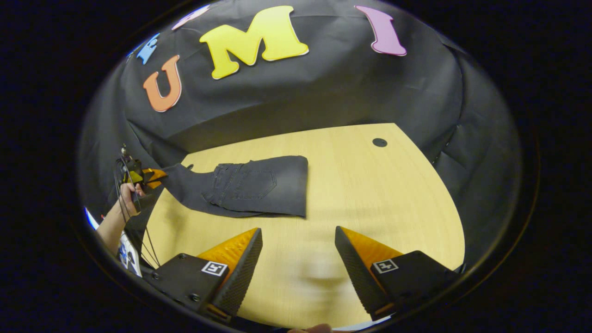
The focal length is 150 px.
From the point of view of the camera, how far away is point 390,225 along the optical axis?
0.260 meters

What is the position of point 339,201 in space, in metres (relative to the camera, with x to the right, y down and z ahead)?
(0.103, 0.087, 0.346)

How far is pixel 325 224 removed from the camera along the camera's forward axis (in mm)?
309

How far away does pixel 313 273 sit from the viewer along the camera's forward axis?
0.752 ft

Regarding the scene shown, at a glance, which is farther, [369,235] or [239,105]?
[239,105]

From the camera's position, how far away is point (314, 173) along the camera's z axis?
43.5cm

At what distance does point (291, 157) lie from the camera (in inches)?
16.73

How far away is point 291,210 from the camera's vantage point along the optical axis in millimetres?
318

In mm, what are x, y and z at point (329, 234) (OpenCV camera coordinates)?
(71, 157, 290)

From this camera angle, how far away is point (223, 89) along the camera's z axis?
0.445m

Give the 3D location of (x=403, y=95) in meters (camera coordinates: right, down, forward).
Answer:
(0.429, -0.343, 0.410)

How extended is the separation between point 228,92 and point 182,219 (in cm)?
57.2

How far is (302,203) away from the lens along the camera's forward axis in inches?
13.22

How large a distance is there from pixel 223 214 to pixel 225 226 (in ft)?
0.137

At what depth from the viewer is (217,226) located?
1.179ft

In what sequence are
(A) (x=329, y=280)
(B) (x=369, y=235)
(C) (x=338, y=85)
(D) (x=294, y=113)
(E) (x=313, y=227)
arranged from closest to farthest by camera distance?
1. (A) (x=329, y=280)
2. (B) (x=369, y=235)
3. (E) (x=313, y=227)
4. (C) (x=338, y=85)
5. (D) (x=294, y=113)

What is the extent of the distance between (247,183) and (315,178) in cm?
19.3

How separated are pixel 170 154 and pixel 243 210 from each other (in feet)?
2.734

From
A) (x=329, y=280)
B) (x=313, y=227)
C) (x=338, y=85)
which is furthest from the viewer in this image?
(x=338, y=85)

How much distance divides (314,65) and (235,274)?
581 millimetres

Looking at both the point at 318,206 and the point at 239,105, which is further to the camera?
the point at 239,105

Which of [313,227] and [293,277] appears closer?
[293,277]

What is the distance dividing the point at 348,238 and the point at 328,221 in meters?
0.206
